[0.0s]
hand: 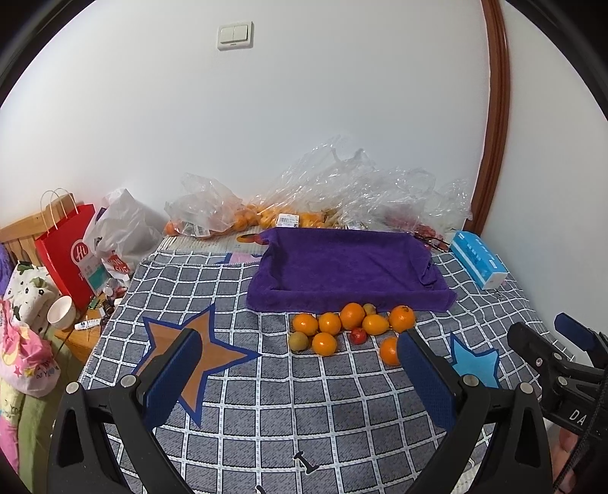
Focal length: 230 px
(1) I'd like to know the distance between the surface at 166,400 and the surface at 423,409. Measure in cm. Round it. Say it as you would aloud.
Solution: Twenty-nine centimetres.
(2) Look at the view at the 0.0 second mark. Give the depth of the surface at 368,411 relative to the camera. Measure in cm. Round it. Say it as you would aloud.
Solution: Twenty-three centimetres.
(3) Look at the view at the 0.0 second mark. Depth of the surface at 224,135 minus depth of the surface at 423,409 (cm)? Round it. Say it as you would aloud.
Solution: Twenty-nine centimetres.
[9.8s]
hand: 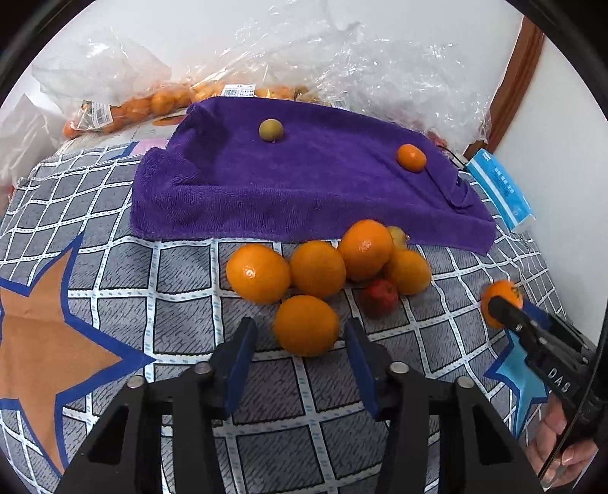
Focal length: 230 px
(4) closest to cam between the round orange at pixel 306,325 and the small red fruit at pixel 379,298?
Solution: The round orange.
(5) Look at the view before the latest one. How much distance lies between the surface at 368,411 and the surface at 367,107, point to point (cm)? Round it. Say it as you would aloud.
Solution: Sixty-four centimetres.
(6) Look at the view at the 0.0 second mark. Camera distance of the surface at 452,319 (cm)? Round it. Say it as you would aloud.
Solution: Thirty-five centimetres.
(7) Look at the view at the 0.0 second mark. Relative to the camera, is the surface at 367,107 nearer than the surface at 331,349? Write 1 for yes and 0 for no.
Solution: 0
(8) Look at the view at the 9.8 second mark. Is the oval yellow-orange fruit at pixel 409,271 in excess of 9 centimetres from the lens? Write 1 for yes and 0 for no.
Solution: 1
